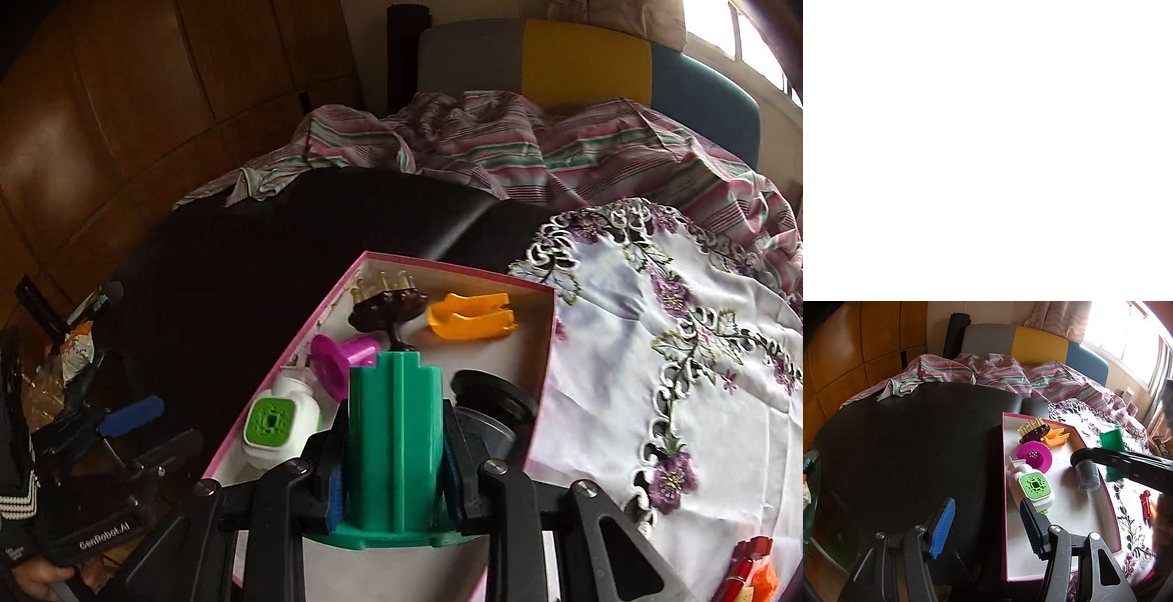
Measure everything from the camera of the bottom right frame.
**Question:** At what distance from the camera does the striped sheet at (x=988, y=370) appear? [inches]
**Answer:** The estimated depth of the striped sheet at (x=988, y=370) from the camera is 24in.

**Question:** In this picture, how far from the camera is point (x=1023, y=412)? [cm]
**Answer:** The distance from the camera to point (x=1023, y=412) is 38cm.

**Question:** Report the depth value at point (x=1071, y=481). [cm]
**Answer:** From the viewpoint of this photo, point (x=1071, y=481) is 22cm away.

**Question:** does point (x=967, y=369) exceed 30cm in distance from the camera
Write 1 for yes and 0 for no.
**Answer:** 1

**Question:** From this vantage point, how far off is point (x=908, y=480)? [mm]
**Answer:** Seen from the camera, point (x=908, y=480) lies at a depth of 202mm.

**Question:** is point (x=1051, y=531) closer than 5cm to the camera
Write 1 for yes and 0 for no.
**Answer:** 0

